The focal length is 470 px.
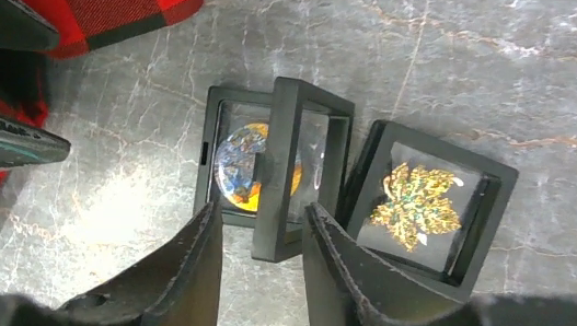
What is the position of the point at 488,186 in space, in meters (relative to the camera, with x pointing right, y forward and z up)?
(0.097, 0.235, -0.011)

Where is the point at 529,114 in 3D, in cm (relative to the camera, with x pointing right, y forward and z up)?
(12.2, 24.5, 2.5)

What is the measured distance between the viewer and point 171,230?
0.252 m

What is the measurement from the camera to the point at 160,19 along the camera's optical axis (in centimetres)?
21.0

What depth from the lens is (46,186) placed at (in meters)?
0.254

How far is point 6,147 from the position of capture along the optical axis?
0.166 meters

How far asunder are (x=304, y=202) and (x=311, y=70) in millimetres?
69

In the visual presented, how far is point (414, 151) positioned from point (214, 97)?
104 mm

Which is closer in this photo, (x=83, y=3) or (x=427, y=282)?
(x=83, y=3)

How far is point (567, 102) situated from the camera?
244 millimetres

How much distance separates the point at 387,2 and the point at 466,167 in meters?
0.093

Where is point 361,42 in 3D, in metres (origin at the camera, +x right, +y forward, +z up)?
(0.038, 0.246, 0.063)

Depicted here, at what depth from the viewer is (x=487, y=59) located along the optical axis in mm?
244

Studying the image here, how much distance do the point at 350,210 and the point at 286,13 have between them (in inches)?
4.22

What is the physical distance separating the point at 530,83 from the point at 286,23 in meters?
0.128

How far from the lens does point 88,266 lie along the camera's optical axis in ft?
0.835

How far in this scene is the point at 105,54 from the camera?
0.250 meters

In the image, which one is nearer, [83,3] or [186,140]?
[83,3]

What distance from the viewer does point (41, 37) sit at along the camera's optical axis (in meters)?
0.194

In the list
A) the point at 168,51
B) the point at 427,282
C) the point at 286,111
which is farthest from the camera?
the point at 168,51

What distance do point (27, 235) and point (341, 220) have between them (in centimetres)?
17.2

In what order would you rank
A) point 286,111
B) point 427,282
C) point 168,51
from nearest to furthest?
point 286,111
point 427,282
point 168,51

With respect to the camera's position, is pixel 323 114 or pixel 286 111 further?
pixel 323 114
